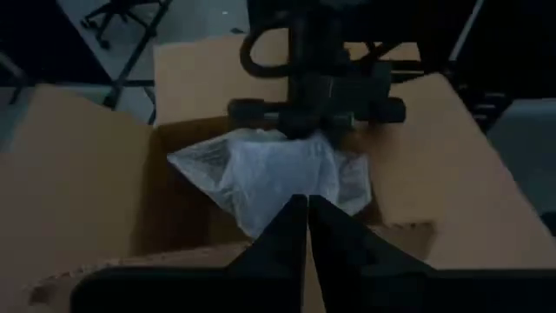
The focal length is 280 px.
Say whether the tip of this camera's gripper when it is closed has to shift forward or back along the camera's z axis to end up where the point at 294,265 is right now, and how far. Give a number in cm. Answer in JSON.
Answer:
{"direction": "back", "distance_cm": 5.1}

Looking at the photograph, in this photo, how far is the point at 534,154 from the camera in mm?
1484

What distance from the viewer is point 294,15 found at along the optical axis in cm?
26.2

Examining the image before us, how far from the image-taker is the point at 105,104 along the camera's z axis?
190.7cm

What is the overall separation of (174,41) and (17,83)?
117.5 centimetres

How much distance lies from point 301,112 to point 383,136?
107 millimetres

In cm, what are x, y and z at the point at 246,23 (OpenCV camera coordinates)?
(-28.7, -115.6, 238.4)

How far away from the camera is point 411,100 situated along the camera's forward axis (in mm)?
331

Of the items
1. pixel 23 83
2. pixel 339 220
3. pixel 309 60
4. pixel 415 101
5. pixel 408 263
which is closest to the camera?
pixel 408 263

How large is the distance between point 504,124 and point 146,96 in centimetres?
229.2

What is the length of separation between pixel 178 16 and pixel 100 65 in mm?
1023

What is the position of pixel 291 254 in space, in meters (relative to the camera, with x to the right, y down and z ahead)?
(0.003, 0.021, 0.062)

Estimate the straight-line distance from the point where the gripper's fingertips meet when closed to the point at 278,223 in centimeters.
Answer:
3.3

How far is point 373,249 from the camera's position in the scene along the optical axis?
2.52 inches

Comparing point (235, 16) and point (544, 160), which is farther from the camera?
point (235, 16)

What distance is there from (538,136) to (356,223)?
203.2 centimetres

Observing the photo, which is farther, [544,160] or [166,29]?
[166,29]

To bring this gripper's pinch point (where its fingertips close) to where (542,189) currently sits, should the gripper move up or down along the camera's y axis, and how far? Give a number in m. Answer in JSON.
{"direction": "down", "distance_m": 0.131}

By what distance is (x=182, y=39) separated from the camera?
2299 mm

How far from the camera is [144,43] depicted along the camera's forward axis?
90.76 inches

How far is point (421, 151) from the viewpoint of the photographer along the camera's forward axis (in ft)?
0.983

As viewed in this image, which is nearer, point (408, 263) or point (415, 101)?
point (408, 263)

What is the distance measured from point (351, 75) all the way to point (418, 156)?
0.127 m

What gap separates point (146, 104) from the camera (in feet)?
6.356

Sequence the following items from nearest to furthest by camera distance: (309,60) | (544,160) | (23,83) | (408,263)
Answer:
(408,263)
(309,60)
(544,160)
(23,83)

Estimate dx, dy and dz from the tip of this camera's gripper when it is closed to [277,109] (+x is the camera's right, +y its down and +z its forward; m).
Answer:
(-0.013, -0.068, 0.172)

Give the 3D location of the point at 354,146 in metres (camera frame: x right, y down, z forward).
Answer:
(0.083, -0.014, 0.315)
